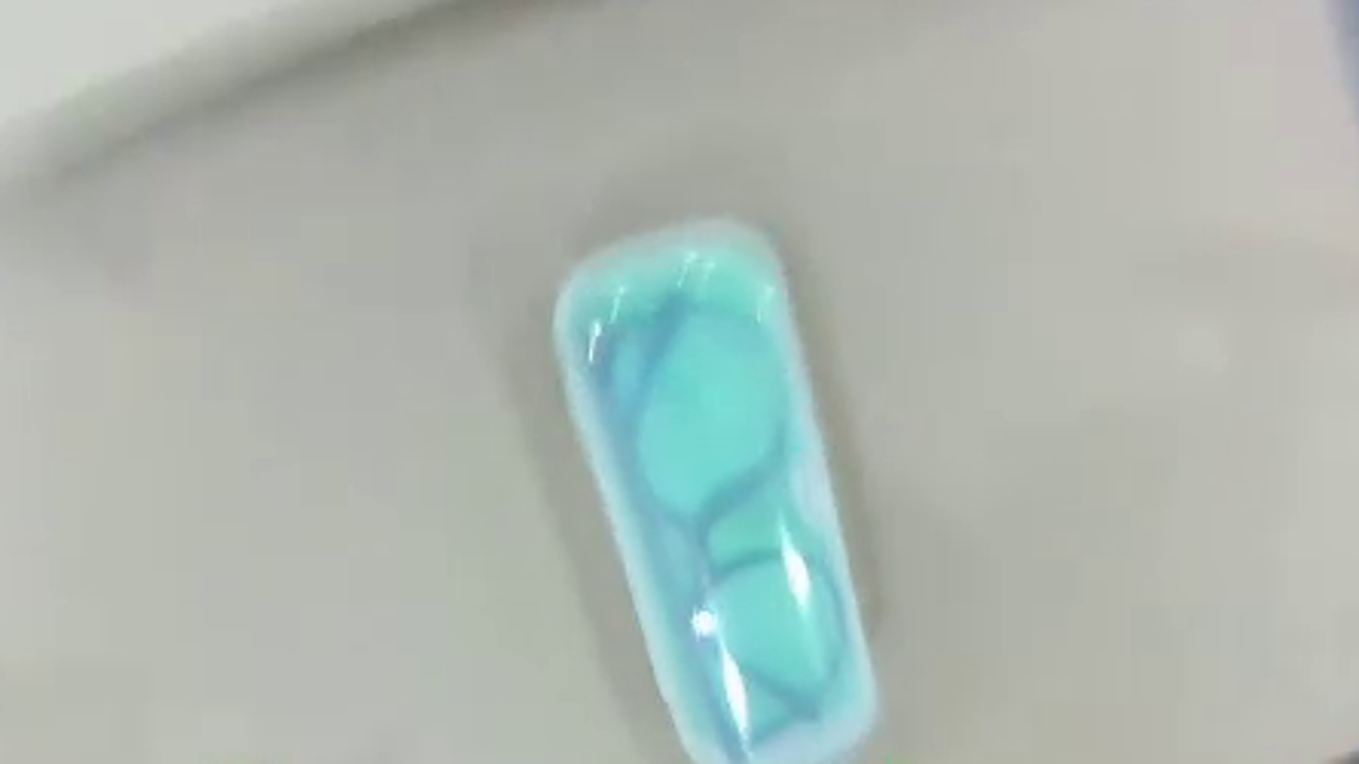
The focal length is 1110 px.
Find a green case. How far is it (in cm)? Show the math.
Pixel: (719, 542)
Edges: (611, 533), (831, 478)
Size in pixels = √((831 − 611)² + (533 − 478)²) = 227 px
Real size ≈ 6.3 cm
Depth = focal length × real size / size in pixels = 1110 × 6.3 / 227 = 30.8 cm
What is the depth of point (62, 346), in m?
0.303
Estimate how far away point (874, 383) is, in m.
0.314
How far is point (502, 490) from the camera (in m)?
0.322
